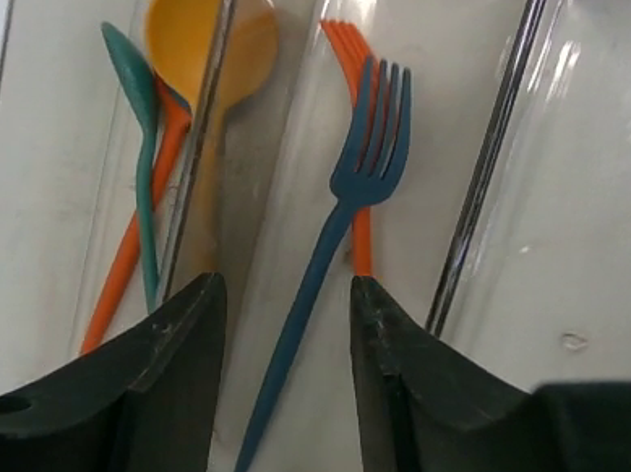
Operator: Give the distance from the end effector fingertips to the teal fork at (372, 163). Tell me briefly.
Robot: About 74 millimeters from the teal fork at (372, 163).
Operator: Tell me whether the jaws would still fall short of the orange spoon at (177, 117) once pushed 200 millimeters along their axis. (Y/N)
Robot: N
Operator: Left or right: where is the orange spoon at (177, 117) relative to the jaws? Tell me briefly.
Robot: Hmm, left.
